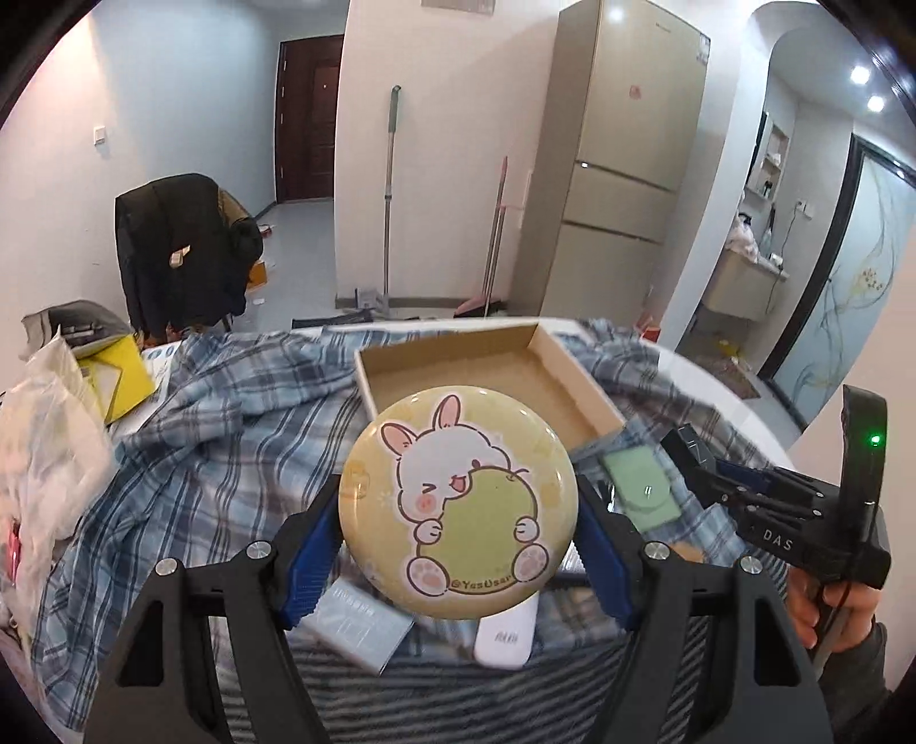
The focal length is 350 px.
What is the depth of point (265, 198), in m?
3.141
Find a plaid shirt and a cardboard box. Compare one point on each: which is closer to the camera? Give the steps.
Plaid shirt: pixel (259, 416), depth ≈ 33.2 cm
Cardboard box: pixel (520, 363), depth ≈ 44.5 cm
Comparison: 33.2 < 44.5
Closer: plaid shirt
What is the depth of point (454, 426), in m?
0.097
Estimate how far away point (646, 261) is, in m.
1.327
